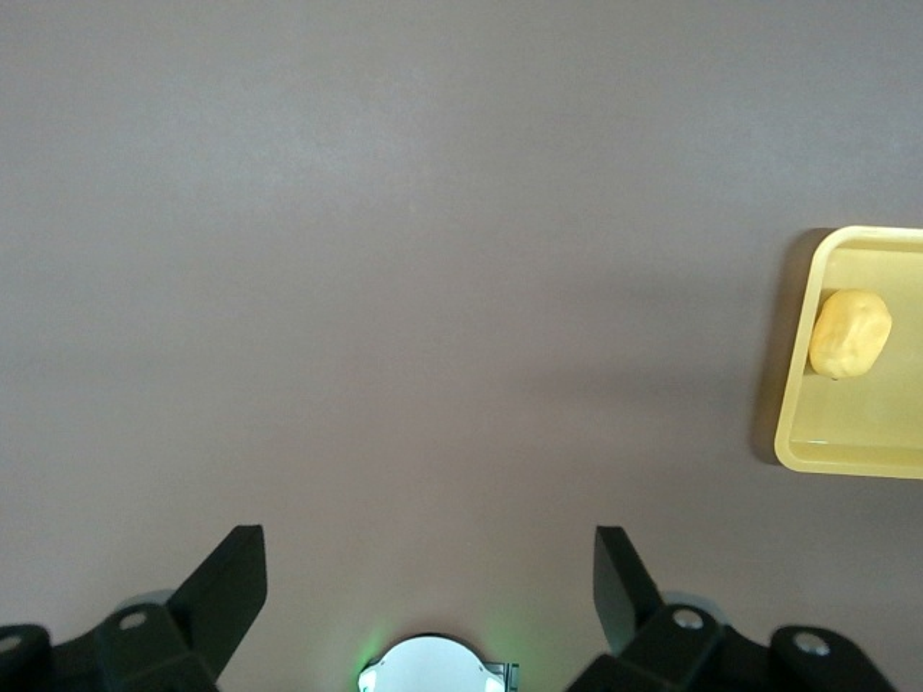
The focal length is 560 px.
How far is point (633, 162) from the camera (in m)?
0.54
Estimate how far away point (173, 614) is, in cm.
11.4
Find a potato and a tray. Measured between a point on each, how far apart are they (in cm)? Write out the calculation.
Potato: at (848, 333), depth ≈ 53.2 cm
Tray: at (806, 449), depth ≈ 60.4 cm
Offset across the image ≈ 12.3 cm
Depth offset = 60.4 − 53.2 = 7.2 cm
Straight-line distance = √(offset across the image² + depth offset²) = √(12.3² + 7.2²) = 14.3 cm
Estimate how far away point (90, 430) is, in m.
0.64
